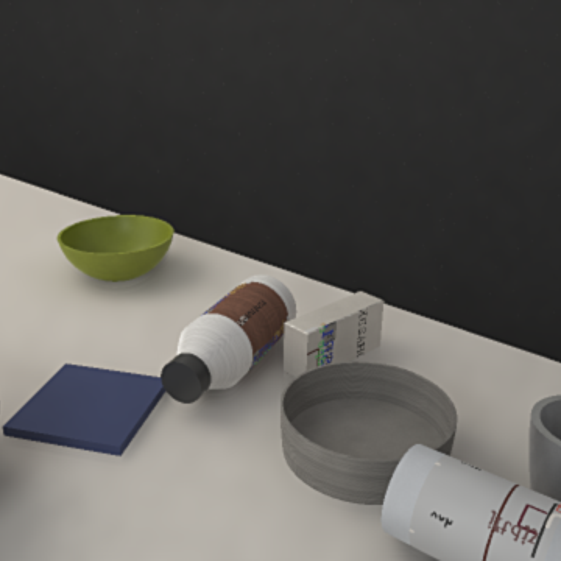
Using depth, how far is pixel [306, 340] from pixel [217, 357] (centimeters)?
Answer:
6.5
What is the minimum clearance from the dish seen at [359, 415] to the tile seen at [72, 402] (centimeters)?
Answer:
8.9
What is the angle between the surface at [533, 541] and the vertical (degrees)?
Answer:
48
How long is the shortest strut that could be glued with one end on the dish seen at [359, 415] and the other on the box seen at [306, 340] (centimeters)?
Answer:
2.8
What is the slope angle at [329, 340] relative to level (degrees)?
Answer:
90
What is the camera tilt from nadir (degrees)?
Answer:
66
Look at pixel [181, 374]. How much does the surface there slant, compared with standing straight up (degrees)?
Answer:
1
